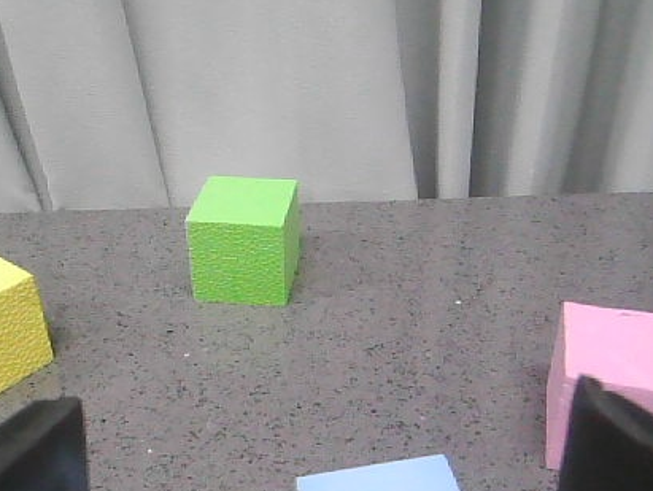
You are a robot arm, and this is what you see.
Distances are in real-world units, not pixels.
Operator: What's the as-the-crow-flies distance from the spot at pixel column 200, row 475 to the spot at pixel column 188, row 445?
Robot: 2.2 centimeters
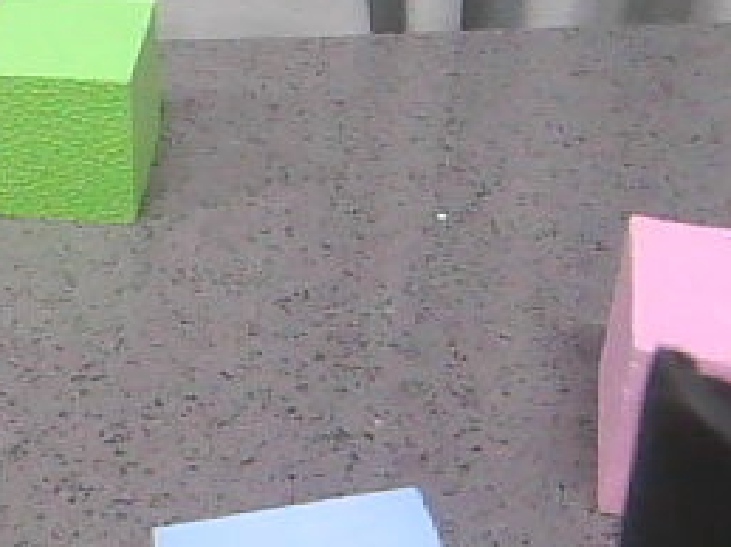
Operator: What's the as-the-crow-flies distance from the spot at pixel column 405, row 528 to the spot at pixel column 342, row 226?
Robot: 20.1 centimeters
